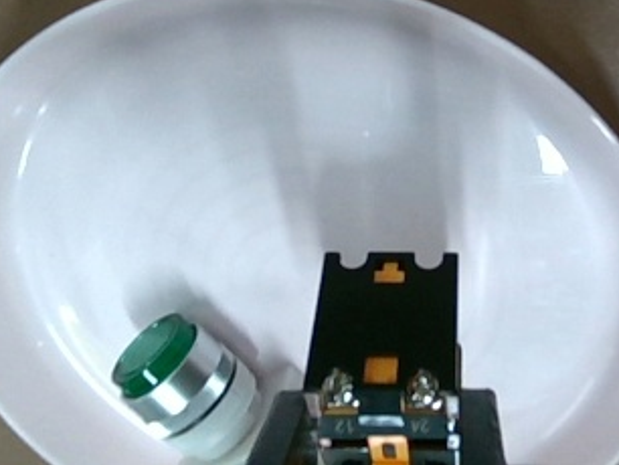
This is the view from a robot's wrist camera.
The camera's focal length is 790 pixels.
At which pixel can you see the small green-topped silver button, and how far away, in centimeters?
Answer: <172, 375>, 20.2 cm
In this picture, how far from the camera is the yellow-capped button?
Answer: yellow-capped button not found
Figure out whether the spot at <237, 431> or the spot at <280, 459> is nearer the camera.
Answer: the spot at <280, 459>
